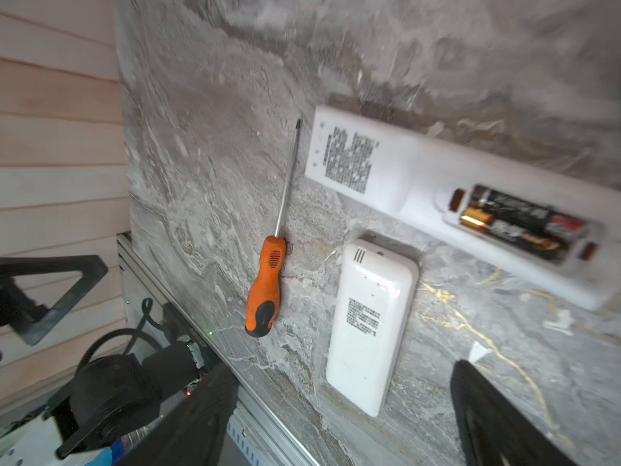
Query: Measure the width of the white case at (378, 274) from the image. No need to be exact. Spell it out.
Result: Two inches.
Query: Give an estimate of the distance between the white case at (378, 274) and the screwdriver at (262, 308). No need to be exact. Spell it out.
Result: Five inches.
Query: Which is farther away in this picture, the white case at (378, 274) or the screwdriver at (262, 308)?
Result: The screwdriver.
